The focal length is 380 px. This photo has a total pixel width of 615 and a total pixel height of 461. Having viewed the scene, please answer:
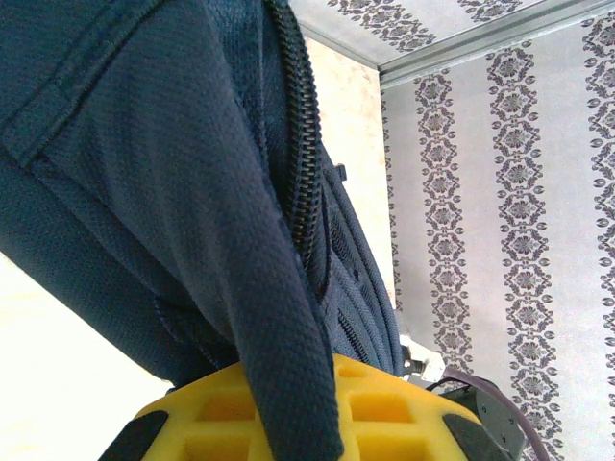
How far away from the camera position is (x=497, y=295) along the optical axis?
0.66 m

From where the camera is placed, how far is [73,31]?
0.247 feet

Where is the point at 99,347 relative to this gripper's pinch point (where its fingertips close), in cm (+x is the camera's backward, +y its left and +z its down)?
(-22.7, 17.3, 6.3)

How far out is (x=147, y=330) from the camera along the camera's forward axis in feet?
0.32

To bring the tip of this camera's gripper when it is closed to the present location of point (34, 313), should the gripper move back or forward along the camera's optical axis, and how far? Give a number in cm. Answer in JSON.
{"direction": "forward", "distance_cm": 19.4}

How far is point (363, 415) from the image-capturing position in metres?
0.06

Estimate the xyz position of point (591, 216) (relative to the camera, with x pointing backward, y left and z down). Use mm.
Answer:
(-568, -441, -26)

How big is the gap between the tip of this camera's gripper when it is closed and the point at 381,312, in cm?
4.5

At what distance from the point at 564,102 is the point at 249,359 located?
706 mm

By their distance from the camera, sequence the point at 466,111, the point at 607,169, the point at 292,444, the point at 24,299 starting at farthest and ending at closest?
the point at 466,111, the point at 607,169, the point at 24,299, the point at 292,444

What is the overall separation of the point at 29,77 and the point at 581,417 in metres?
0.78

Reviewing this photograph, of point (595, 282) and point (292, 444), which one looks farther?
point (595, 282)

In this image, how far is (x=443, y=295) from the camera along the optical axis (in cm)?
72.6

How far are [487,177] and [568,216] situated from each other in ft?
0.46

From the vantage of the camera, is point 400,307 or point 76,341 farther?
point 400,307

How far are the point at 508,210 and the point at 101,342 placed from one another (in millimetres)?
632

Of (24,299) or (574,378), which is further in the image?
(574,378)

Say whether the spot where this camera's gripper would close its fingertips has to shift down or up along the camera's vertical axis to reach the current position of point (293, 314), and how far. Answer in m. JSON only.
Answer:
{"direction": "up", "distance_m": 0.020}

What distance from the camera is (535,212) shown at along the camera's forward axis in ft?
2.03

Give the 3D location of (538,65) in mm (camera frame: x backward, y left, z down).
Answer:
(-605, -384, -272)

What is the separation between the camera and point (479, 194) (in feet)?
2.21

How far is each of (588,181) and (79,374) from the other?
700 mm

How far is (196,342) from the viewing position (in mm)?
94

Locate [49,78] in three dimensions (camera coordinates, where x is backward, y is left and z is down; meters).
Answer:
(-0.077, 0.052, -0.032)

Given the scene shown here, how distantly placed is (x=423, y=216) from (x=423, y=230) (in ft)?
0.09

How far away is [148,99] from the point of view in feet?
0.24

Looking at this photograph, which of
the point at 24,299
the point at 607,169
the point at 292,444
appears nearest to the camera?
the point at 292,444
